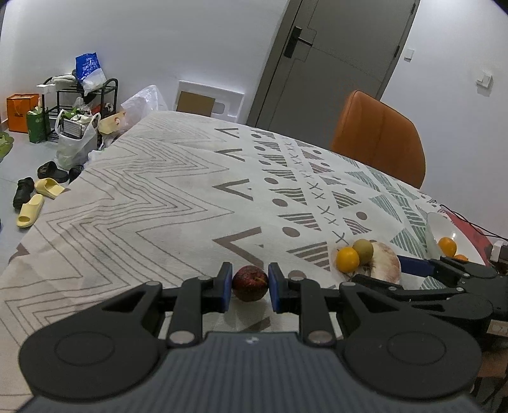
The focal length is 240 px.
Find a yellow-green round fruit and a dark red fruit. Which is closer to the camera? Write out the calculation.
Yellow-green round fruit: pixel (364, 247), depth ≈ 22.4 cm
Dark red fruit: pixel (249, 280), depth ≈ 13.1 cm
Depths: 13.1 < 22.4
Closer: dark red fruit
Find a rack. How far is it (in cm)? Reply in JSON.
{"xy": [106, 88], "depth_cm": 123.1}
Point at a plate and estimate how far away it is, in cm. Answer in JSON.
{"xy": [438, 227], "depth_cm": 32.9}
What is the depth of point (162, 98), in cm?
133.7
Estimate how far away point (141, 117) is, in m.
1.284
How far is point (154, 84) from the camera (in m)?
1.361
